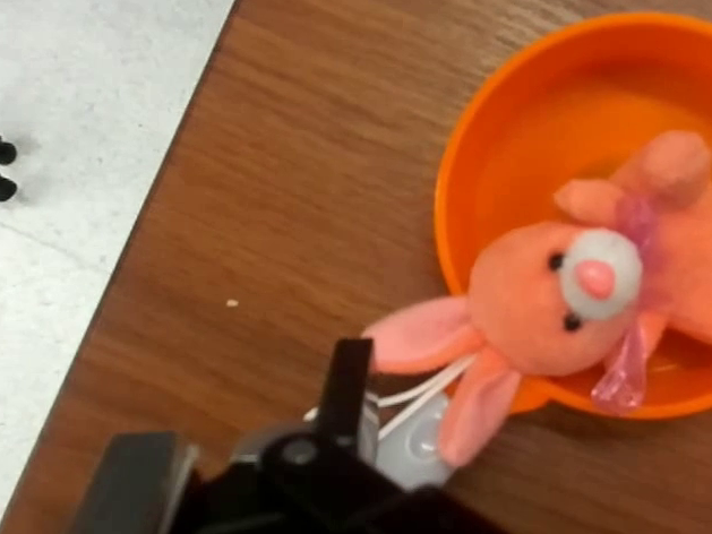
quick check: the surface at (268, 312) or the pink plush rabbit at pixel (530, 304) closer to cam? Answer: The pink plush rabbit at pixel (530, 304) is nearer.
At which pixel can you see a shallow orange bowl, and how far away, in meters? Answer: (550, 125), 0.21 m
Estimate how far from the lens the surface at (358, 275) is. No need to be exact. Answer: Estimated at 0.22 m.
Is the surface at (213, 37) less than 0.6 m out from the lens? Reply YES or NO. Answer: NO.
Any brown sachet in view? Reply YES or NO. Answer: NO.
